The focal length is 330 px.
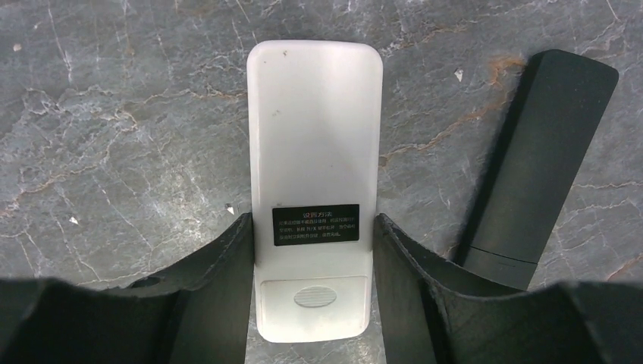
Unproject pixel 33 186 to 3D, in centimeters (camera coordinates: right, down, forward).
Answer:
(-12.8, 0.2, 14.6)

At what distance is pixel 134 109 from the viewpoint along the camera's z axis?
0.467 feet

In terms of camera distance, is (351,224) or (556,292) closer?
(556,292)

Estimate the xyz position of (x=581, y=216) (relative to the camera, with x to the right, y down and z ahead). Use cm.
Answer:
(13.7, 1.7, 17.0)

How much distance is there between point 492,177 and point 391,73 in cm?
7.0

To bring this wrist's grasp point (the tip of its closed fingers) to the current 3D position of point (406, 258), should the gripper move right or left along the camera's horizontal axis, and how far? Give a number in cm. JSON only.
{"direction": "right", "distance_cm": 2.6}

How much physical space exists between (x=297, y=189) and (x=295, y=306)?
0.055 metres

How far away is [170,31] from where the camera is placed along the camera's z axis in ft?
0.449

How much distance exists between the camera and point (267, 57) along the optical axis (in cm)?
12.5

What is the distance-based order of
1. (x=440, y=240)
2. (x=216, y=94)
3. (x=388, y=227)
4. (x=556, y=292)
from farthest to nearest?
(x=440, y=240), (x=216, y=94), (x=388, y=227), (x=556, y=292)

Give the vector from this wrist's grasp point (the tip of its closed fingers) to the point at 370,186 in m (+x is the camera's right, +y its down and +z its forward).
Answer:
(0.023, -0.015, -0.010)

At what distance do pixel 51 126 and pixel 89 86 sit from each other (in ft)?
0.082

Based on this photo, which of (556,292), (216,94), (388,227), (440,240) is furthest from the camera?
(440,240)

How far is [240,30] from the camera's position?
0.139m

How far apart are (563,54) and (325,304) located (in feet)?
0.498

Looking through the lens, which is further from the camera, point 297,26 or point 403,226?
point 403,226

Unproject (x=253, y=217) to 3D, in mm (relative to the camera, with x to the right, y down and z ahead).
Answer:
(-28, 14, 138)

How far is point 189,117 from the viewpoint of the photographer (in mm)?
145

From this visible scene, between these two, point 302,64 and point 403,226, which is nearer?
point 302,64

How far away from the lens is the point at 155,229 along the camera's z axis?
0.505 feet

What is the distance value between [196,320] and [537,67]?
0.542 feet

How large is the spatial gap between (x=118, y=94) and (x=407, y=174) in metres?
0.135

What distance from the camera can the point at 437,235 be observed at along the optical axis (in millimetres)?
165

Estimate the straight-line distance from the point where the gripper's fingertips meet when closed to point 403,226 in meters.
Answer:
0.045

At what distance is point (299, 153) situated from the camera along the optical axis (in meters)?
0.133

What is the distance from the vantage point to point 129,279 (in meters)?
0.158

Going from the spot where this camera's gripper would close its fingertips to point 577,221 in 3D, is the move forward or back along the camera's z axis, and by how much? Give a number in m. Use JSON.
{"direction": "forward", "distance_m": 0.021}
